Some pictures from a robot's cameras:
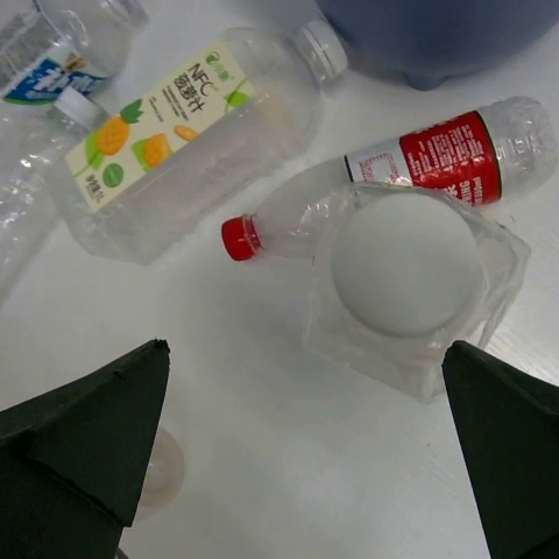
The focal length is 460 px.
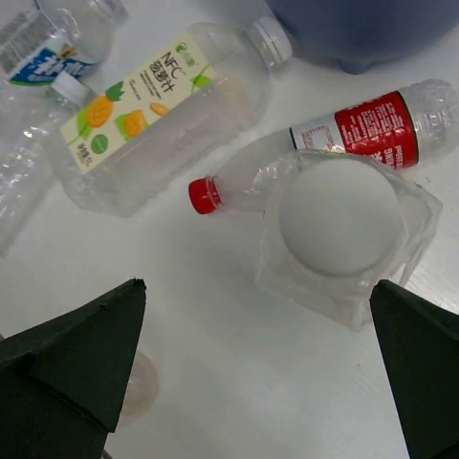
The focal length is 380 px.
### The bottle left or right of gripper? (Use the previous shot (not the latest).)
right

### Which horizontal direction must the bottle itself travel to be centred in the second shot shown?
left

